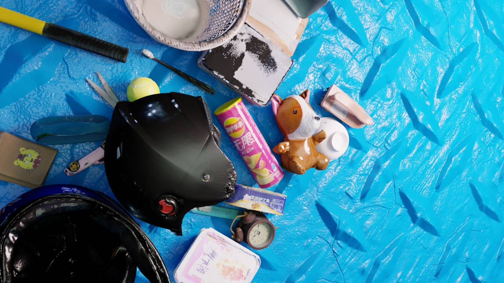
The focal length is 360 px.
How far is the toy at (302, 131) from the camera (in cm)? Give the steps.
Edge pixels: (291, 95), (303, 174)
Actual size parallel to the image plane ≈ 18.9 cm
Size in the image = √((303 − 291)² + (174 − 95)²) = 80 px
Depth = focal length × actual size ÷ size in the image = 360 × 18.9 ÷ 80 = 85.0 cm
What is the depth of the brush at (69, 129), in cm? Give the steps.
Edge pixels: (30, 131), (109, 128)
Actual size parallel to the image plane ≈ 15.1 cm
Size in the image = √((109 − 30)² + (131 − 128)²) = 79 px
Depth = focal length × actual size ÷ size in the image = 360 × 15.1 ÷ 79 = 68.8 cm
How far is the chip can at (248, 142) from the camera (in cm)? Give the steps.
Edge pixels: (226, 102), (276, 183)
Actual size parallel to the image plane ≈ 21.9 cm
Size in the image = √((276 − 226)² + (183 − 102)²) = 95 px
Depth = focal length × actual size ÷ size in the image = 360 × 21.9 ÷ 95 = 83.0 cm
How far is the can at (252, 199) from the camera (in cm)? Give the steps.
Edge pixels: (226, 200), (283, 211)
Actual size parallel to the image plane ≈ 13.6 cm
Size in the image = √((283 − 226)² + (211 − 200)²) = 58 px
Depth = focal length × actual size ÷ size in the image = 360 × 13.6 ÷ 58 = 84.4 cm
